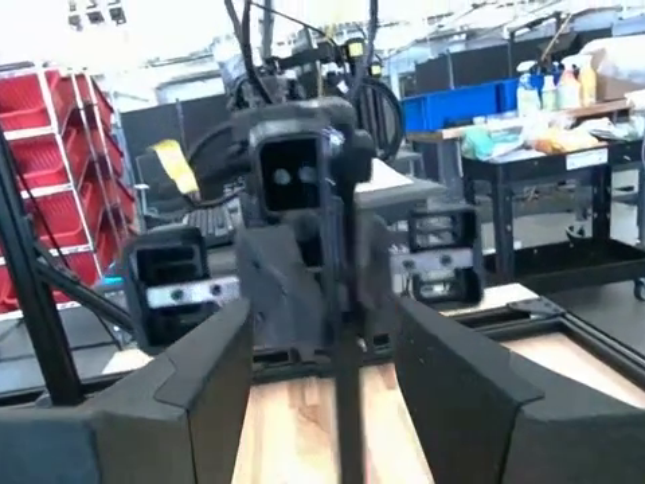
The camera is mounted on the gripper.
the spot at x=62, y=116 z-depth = 2.57 metres
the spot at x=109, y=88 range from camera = 3.16 metres
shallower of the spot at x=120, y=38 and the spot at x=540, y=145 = The spot at x=540, y=145
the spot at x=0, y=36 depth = 2.74 metres
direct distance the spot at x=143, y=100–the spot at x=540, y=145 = 2.71 metres
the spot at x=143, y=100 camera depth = 3.22 metres
